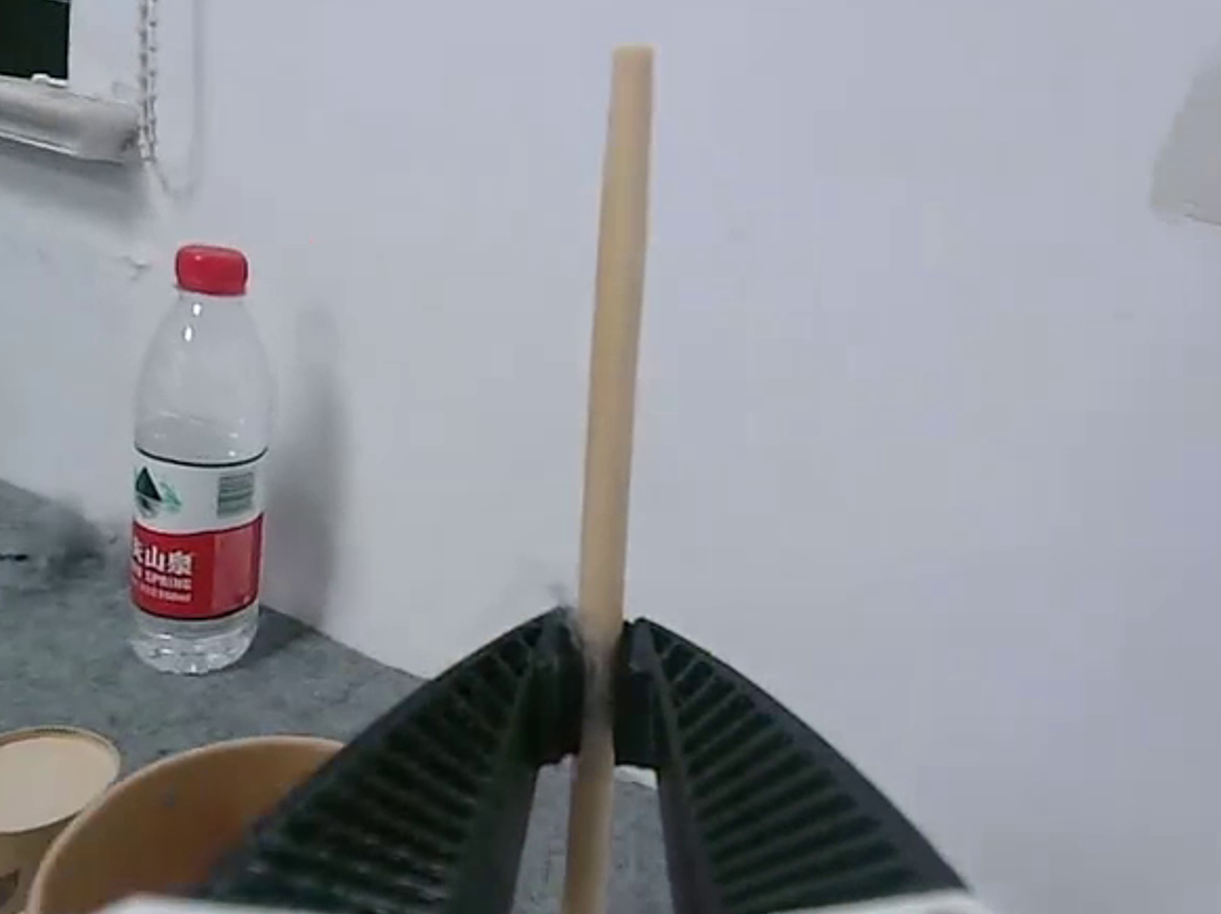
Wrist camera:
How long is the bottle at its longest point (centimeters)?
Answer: 22.4 cm.
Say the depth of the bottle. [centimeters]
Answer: 48.2 cm.
